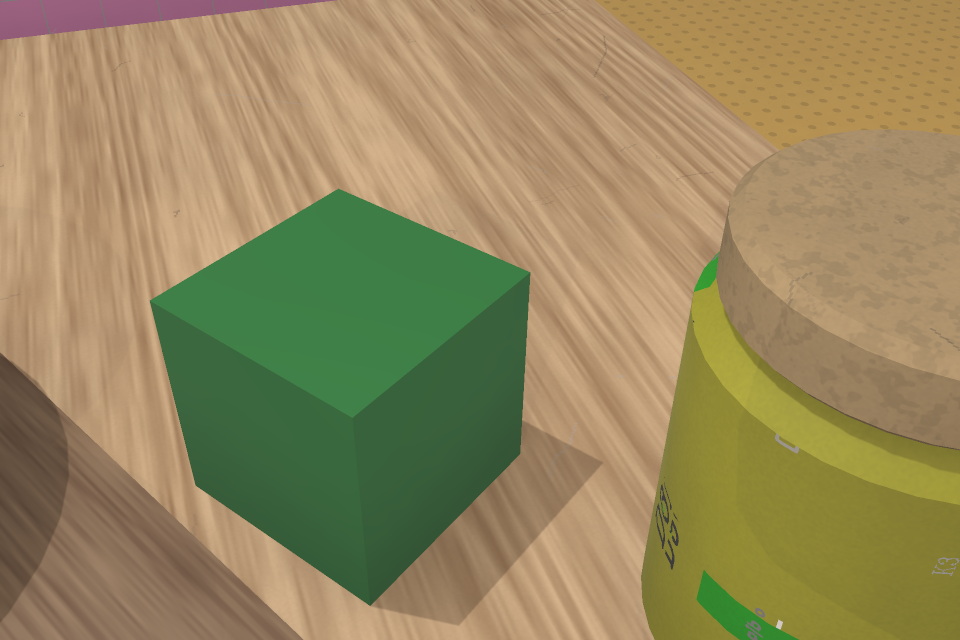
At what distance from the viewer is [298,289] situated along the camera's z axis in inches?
7.77

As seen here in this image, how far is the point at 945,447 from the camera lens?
12.7 centimetres

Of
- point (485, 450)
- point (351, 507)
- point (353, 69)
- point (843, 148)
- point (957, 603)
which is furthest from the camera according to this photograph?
point (353, 69)

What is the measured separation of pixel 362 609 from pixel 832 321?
119mm

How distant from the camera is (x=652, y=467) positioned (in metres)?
0.23

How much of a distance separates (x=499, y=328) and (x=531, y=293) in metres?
0.09

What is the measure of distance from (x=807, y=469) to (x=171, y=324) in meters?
0.12

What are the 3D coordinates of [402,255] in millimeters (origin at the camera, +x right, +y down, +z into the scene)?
(-16, -14, 207)

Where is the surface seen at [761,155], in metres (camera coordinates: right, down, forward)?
(0.102, -0.060, 0.354)

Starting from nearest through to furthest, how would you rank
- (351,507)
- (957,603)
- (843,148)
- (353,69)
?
1. (957,603)
2. (843,148)
3. (351,507)
4. (353,69)

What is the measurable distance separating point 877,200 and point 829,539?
51 millimetres

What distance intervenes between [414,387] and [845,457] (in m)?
0.08

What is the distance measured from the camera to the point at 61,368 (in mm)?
259

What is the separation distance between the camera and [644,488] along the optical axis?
229 mm

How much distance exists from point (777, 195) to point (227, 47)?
1.081 ft

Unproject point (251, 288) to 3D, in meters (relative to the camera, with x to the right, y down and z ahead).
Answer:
(-0.046, -0.006, 0.197)

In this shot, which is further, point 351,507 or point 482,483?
point 482,483

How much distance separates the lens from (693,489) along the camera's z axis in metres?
0.16

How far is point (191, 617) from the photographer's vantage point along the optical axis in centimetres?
20.0

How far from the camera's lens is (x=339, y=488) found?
0.18 metres

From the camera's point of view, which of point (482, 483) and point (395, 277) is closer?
point (395, 277)

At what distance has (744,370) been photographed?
143 mm
